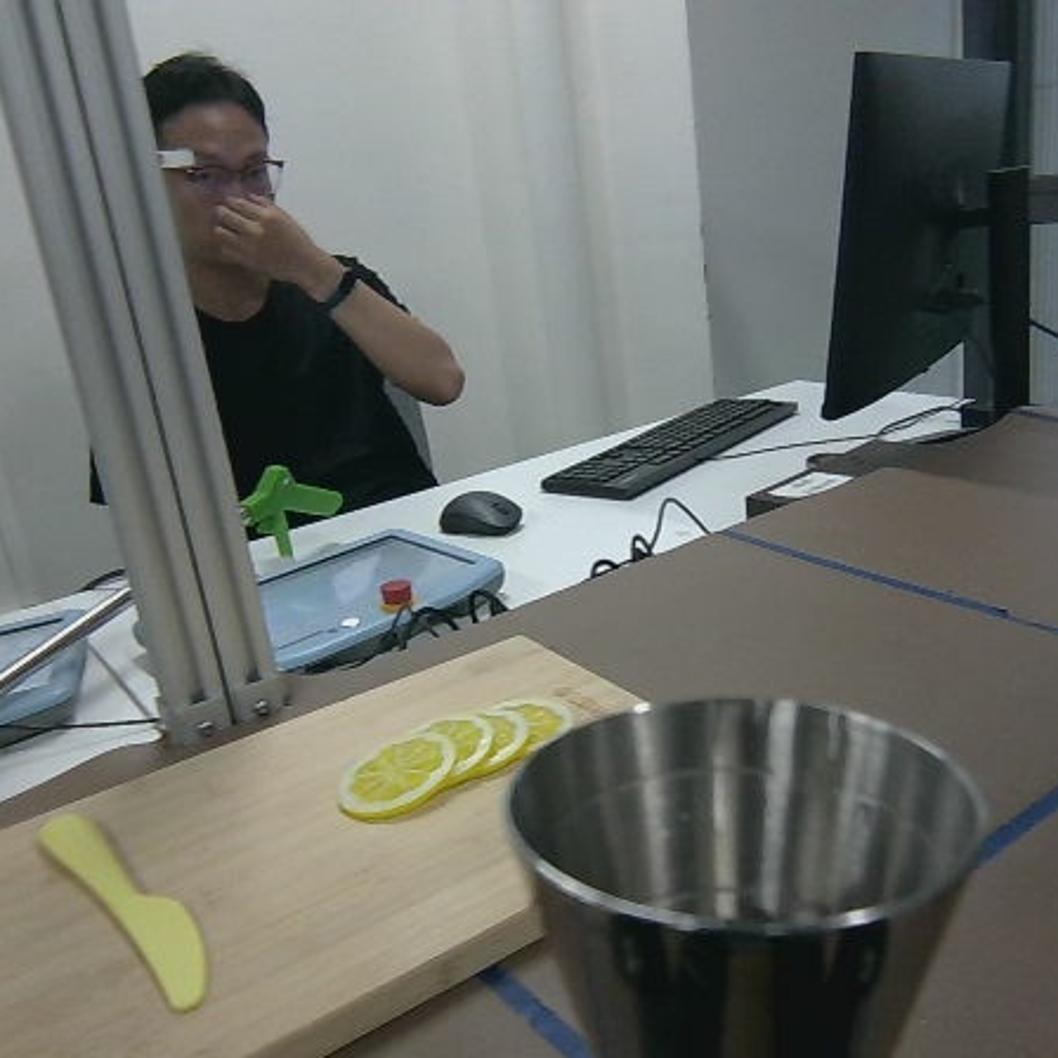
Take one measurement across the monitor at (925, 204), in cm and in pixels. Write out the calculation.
Real span: about 31.7 cm
Edges: (925, 57), (925, 367)
Span in pixels = 367 - 57 = 310 px
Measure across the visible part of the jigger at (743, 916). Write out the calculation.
Real span: about 3.6 cm
Edges: (541, 916), (945, 916)
Span in pixels = 945 - 541 = 404 px
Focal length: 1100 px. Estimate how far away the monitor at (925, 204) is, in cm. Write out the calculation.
Depth = focal length * real span / span in pixels = 1100 * 31.7 / 310 = 112.5 cm
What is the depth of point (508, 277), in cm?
287.0
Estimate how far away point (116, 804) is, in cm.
54.2
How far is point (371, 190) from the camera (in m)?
2.640
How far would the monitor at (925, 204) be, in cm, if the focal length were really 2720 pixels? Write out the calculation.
Depth = focal length * real span / span in pixels = 2720 * 31.7 / 310 = 278.1 cm
